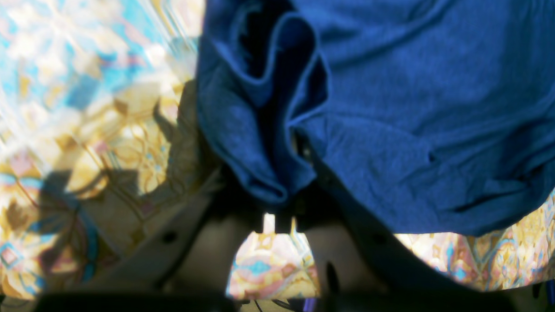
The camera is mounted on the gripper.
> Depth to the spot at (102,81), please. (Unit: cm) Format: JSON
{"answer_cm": 14.3}
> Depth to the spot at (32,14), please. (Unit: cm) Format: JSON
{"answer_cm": 13.1}
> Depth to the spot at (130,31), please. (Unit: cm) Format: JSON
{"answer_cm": 14.7}
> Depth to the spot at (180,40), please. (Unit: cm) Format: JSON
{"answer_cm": 15.7}
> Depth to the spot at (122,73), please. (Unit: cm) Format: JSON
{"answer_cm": 14.6}
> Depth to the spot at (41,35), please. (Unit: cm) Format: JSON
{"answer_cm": 13.2}
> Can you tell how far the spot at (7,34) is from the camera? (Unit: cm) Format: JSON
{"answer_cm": 12.7}
